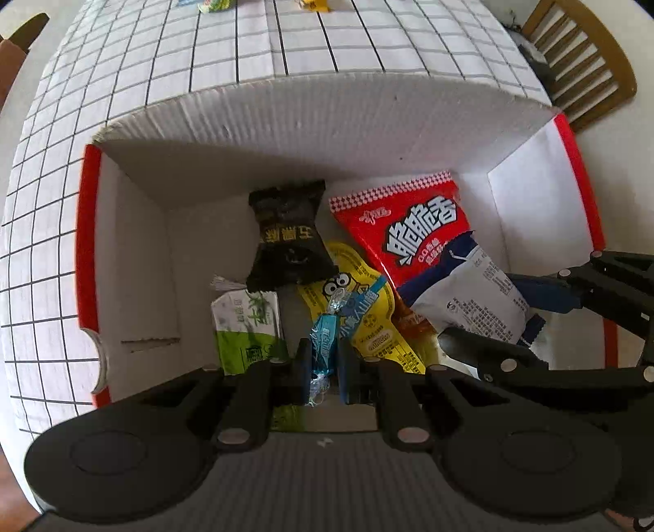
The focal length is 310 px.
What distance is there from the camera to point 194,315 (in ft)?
0.673

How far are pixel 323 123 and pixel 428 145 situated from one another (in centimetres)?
7.8

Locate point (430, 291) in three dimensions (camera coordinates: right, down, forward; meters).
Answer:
(0.054, 0.009, 0.148)

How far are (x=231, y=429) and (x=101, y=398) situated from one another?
0.084 meters

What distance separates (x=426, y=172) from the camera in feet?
0.741

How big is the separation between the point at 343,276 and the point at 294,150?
85 millimetres

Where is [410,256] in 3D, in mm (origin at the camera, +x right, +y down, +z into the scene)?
(55, -10, 191)

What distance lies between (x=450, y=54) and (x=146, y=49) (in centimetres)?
35.5

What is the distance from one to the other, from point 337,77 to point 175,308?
0.597ft

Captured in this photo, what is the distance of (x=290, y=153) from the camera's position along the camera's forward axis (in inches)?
6.96

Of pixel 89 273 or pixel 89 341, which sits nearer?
pixel 89 273

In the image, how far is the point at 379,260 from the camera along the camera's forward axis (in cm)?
19.2

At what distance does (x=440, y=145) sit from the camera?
187 millimetres

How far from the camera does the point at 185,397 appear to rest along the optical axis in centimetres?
8.0

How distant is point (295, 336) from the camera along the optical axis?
0.203m

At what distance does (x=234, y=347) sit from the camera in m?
0.184

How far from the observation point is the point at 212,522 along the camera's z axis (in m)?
0.036

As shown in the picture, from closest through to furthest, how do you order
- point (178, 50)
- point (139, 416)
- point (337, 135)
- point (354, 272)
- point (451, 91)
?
1. point (139, 416)
2. point (451, 91)
3. point (337, 135)
4. point (354, 272)
5. point (178, 50)

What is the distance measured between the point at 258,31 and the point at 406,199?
250mm

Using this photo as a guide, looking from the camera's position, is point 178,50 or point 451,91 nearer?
point 451,91

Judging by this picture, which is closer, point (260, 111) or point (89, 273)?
point (89, 273)

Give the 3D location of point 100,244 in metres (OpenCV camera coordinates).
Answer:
(-0.105, -0.013, 0.116)

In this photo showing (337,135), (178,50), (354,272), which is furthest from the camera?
(178,50)
